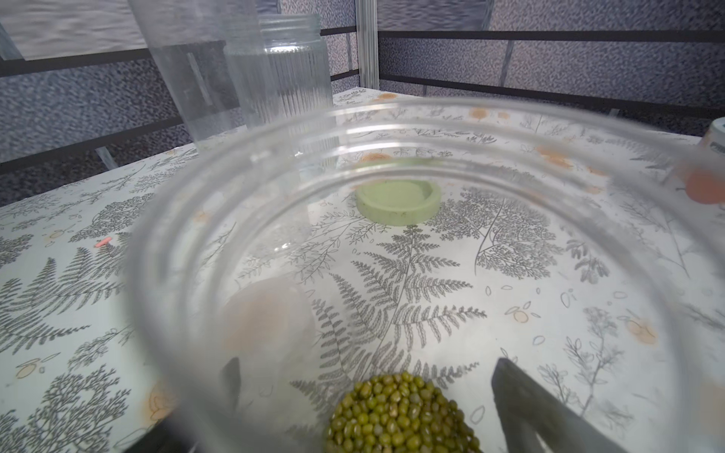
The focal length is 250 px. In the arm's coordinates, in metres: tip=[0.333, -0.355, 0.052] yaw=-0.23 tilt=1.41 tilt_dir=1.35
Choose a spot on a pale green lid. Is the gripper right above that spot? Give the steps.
Pale green lid: at (396, 202)
Where the gripper would land: (370, 400)
Offset right in the picture ≈ 0.026 m
Offset up in the picture ≈ 0.153 m
Picture right, in the arm's axes = (cos(yaw), sin(yaw)) = (cos(-0.23), sin(-0.23)) = (0.974, -0.228)
Picture up, in the arm's axes = (-sin(yaw), cos(yaw)) = (0.228, 0.974)
Move = offset right × picture right + offset up × picture up = 0.026 × (0.974, -0.228) + 0.153 × (0.228, 0.974) = (0.060, 0.143) m
New position = tip + move = (0.333, -0.355) + (0.060, 0.143) = (0.393, -0.212) m
Length of the move = √(0.060² + 0.143²) = 0.155 m
Lined up (within 0.02 m)? 0.155 ≥ 0.02, so no
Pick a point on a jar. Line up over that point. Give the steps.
Jar: at (540, 276)
Where the gripper would land: (370, 400)
Offset right in the picture ≈ 0.114 m
Offset up in the picture ≈ 0.073 m
Picture right, in the arm's axes = (cos(yaw), sin(yaw)) = (cos(-0.23), sin(-0.23)) = (0.974, -0.228)
Picture up, in the arm's axes = (-sin(yaw), cos(yaw)) = (0.228, 0.974)
Move = offset right × picture right + offset up × picture up = 0.114 × (0.974, -0.228) + 0.073 × (0.228, 0.974) = (0.128, 0.045) m
New position = tip + move = (0.333, -0.355) + (0.128, 0.045) = (0.461, -0.310) m
Length of the move = √(0.128² + 0.045²) = 0.136 m
Lined up before the move (within 0.02 m)? 0.136 ≥ 0.02, so no
